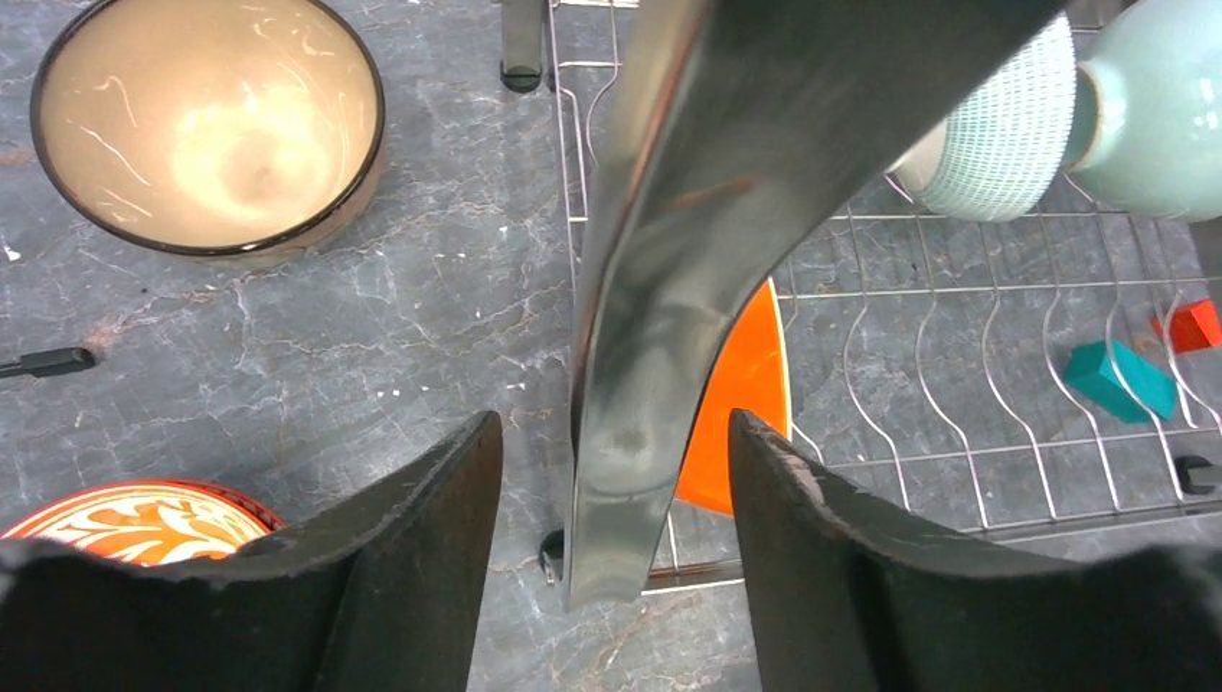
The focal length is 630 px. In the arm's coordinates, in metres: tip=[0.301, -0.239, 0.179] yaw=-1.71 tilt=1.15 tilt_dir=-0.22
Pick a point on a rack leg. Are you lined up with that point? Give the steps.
Rack leg: at (523, 68)
Going straight down, the gripper lands at: (612, 425)
Gap right in the image ≈ -0.024 m
Gap up in the image ≈ 0.216 m
Image right, in the arm's axes = (cos(yaw), sin(yaw)) = (cos(-1.71), sin(-1.71)) = (-0.139, -0.990)
Image up, in the arm's axes = (-sin(yaw), cos(yaw)) = (0.990, -0.139)
Move = gap right × image right + gap up × image up = -0.024 × (-0.139, -0.990) + 0.216 × (0.990, -0.139) = (0.217, -0.006) m
New position = tip + move = (0.301, -0.239) + (0.217, -0.006) = (0.518, -0.245) m
Length of the move = √(0.217² + (-0.006)²) = 0.217 m
Lined up (within 0.02 m)? 0.217 ≥ 0.02, so no
